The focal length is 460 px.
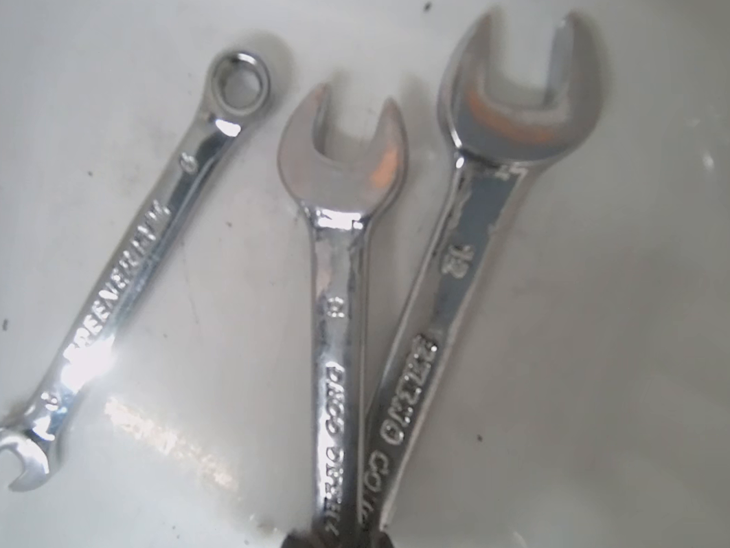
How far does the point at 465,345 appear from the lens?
0.303 feet

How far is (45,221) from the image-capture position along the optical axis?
0.279ft

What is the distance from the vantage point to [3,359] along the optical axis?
89 millimetres

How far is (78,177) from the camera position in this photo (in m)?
0.084

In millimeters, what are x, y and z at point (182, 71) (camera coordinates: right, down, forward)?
(-33, -34, 82)

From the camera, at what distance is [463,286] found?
85mm

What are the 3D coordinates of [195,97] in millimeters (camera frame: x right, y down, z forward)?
(-31, -30, 83)

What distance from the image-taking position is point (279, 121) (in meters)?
0.083

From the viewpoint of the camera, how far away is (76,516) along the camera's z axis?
0.097 meters

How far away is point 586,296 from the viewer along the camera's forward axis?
9.2 cm

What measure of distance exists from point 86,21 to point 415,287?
0.240 feet

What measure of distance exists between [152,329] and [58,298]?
0.019 m

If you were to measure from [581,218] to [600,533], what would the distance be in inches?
2.51

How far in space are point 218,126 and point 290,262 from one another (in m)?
0.026

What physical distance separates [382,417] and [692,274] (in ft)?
0.213

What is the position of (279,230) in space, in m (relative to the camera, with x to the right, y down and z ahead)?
(-0.017, -0.007, 0.087)

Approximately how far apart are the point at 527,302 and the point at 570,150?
0.089 ft

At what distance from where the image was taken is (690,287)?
9.3 centimetres
